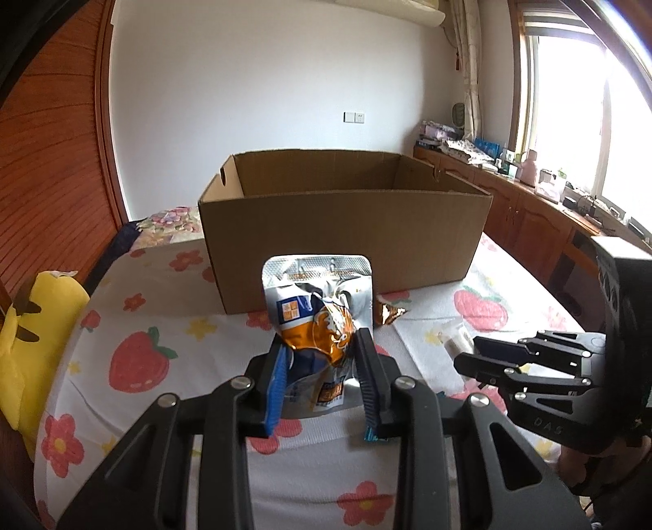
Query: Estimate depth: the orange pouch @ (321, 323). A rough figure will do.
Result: 11cm
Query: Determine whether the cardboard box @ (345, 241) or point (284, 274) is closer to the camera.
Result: Point (284, 274)
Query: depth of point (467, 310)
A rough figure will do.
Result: 26cm
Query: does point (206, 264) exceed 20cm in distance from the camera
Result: Yes
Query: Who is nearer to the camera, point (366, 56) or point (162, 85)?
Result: Point (162, 85)
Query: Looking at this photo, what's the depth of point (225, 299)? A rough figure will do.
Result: 23cm
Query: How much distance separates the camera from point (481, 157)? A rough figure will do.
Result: 138cm
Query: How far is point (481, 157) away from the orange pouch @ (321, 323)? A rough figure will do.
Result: 188cm
